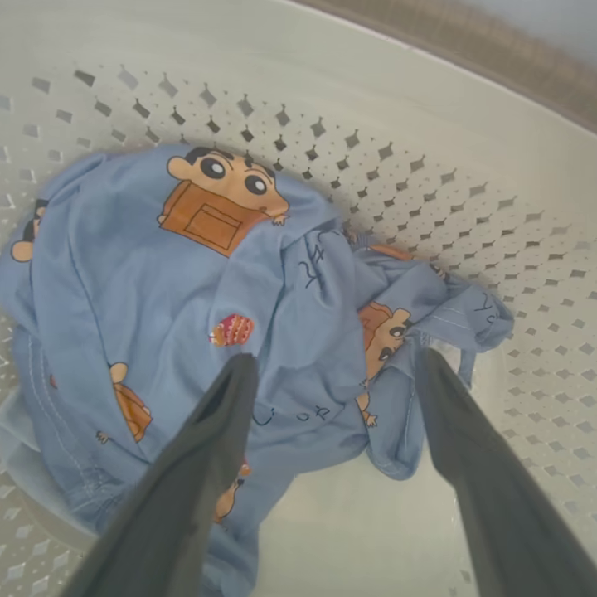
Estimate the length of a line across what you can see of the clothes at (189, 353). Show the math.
Real size ≈ 20.8 cm
Endpoints: (5, 245), (405, 479)
Size in pixels = √((405 − 5)² + (479 − 245)²) = 463 px
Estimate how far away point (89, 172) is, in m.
0.153
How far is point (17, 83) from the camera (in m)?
0.116
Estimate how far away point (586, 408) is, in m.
0.177
